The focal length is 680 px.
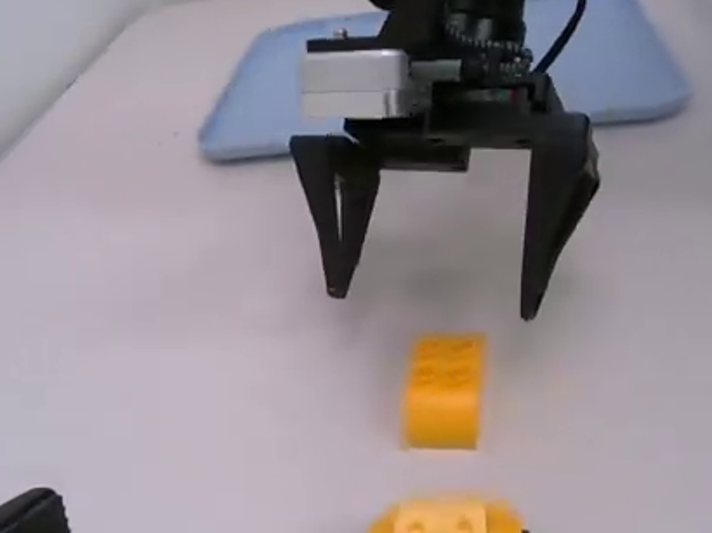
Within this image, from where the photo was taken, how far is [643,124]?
0.480 m

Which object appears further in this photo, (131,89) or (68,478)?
(131,89)

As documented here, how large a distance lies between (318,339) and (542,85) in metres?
0.176

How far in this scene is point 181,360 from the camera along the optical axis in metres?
0.376

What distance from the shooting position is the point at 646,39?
0.574 meters

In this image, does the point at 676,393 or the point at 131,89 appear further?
the point at 131,89

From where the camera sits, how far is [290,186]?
0.499 metres

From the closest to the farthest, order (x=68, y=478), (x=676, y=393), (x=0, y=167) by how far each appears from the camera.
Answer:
(x=676, y=393)
(x=68, y=478)
(x=0, y=167)

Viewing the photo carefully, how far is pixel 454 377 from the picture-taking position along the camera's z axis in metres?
0.301

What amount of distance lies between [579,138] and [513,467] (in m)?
0.140

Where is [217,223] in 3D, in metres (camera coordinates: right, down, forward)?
(-0.095, -0.030, 0.478)

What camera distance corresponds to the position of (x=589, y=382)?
31.1cm

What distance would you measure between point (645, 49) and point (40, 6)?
60.0 centimetres

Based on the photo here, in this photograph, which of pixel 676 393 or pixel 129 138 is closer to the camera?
pixel 676 393

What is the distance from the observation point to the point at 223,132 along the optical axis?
57.5 centimetres

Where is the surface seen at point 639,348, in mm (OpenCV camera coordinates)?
(138, 40, 322)

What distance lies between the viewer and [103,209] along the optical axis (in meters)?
0.522

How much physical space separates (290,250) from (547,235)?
0.198 metres

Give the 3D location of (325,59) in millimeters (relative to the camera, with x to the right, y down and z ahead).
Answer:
(-11, -73, 243)

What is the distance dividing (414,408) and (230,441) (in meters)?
0.092

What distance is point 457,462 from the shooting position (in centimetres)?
29.2

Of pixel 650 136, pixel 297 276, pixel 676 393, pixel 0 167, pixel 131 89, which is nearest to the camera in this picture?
pixel 676 393

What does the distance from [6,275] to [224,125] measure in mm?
210
